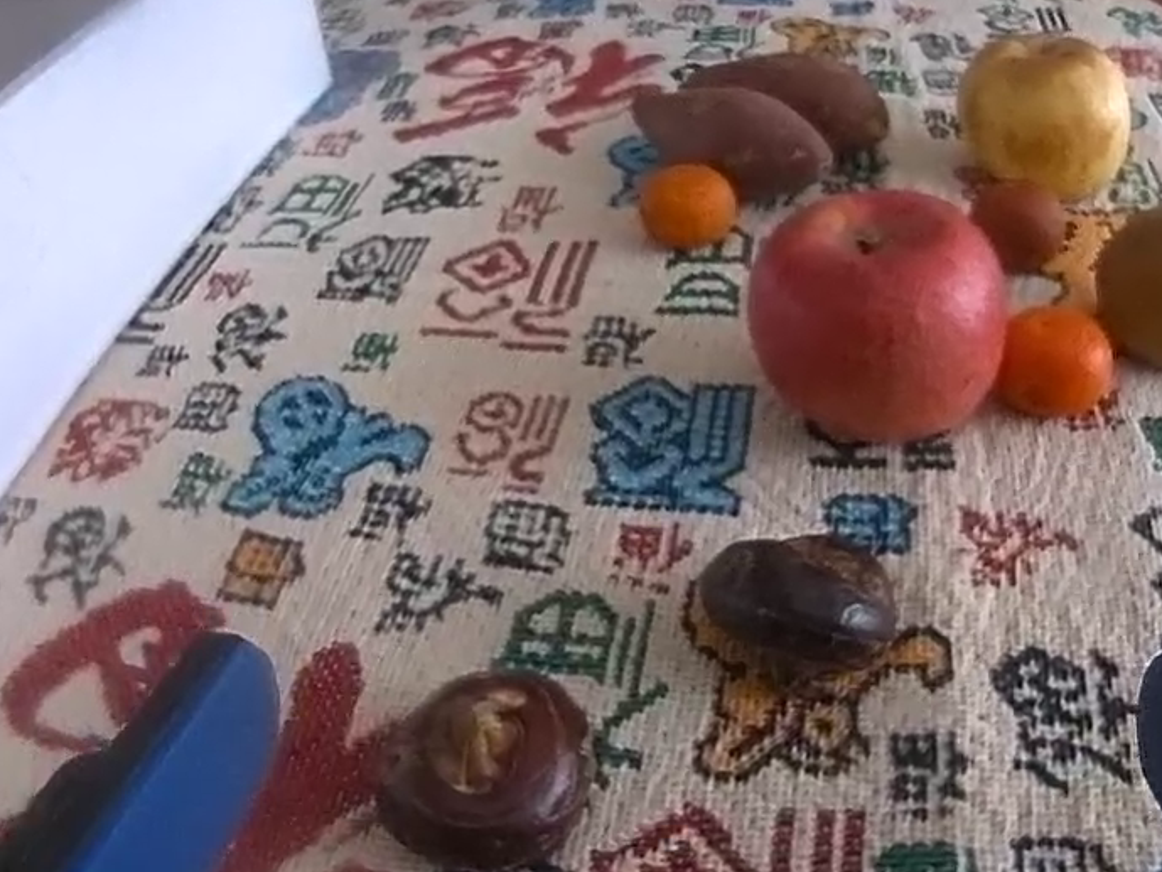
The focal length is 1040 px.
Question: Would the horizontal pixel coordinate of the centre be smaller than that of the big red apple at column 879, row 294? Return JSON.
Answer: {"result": "yes"}

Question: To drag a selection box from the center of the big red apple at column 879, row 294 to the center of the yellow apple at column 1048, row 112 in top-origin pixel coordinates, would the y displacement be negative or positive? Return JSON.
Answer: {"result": "negative"}

